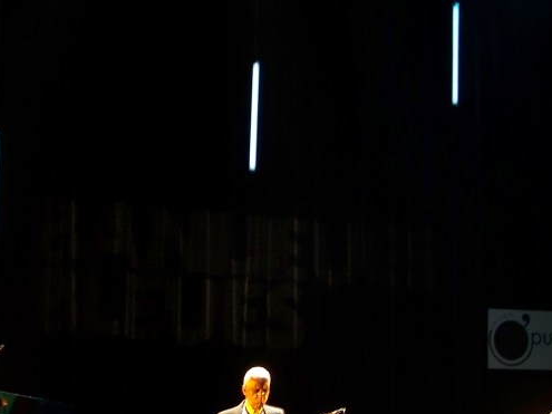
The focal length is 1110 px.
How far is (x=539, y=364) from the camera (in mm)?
12564

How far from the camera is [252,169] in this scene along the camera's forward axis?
11.4 meters

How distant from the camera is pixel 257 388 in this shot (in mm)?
6505

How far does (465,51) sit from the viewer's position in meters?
12.7
